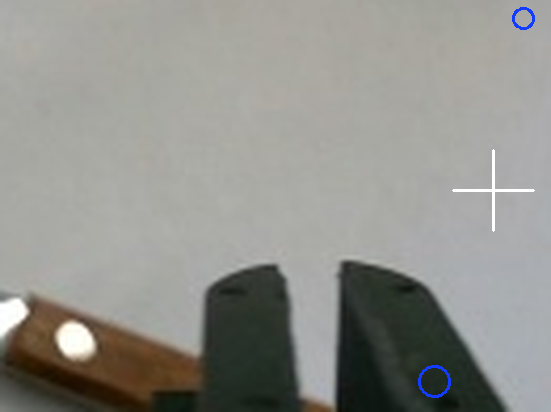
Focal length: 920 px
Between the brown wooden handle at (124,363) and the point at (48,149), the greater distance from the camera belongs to the point at (48,149).
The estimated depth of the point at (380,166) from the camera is 8.2 inches.
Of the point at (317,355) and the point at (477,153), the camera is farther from the point at (477,153).
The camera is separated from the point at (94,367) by 5.8 inches.
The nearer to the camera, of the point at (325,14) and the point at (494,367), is the point at (494,367).
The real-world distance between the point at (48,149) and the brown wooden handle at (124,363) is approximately 2.3 inches.
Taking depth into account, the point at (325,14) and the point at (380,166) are 1.9 inches apart.
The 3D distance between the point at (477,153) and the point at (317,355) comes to 2.8 inches.
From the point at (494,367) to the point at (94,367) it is 3.2 inches.
